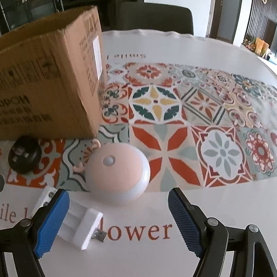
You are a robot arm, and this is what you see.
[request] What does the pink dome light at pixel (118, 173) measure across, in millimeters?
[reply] 70 millimeters.
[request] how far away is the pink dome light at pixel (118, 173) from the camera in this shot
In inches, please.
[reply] 6.0 inches.
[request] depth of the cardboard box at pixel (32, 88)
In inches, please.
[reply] 5.3 inches.
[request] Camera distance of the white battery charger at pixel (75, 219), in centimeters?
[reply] 15.5 centimeters.
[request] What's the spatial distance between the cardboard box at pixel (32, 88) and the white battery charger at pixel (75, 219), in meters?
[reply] 0.146 meters.
